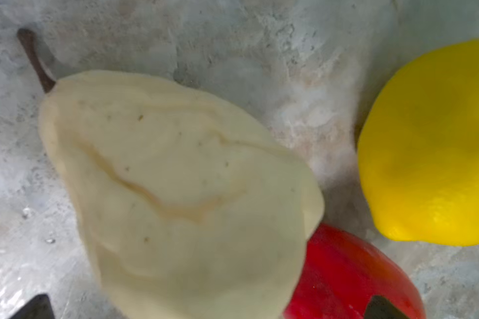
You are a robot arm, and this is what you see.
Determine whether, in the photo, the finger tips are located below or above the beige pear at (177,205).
below

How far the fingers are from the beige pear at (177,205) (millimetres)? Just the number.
40

